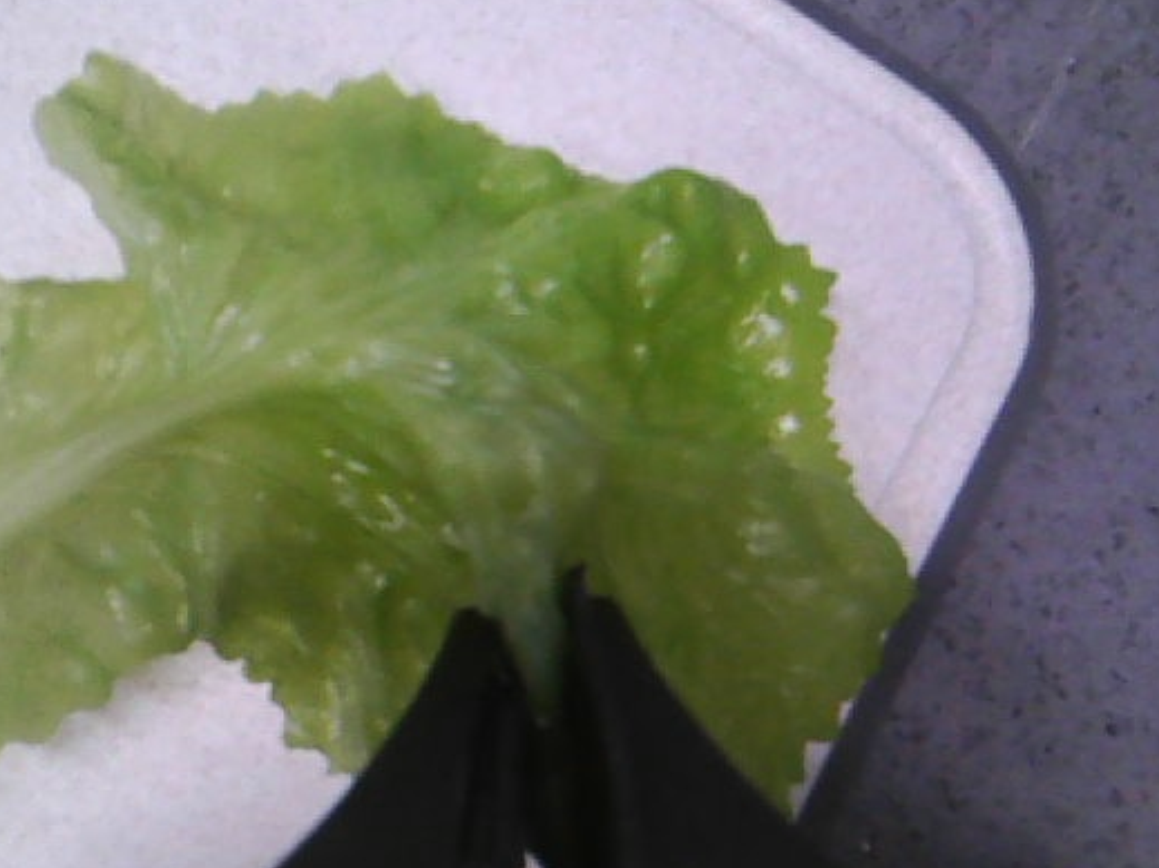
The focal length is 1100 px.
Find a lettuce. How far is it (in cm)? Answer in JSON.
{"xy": [405, 369], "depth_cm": 13.3}
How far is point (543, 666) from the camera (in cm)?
10.9
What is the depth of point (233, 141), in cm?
14.9
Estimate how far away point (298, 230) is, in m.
0.14
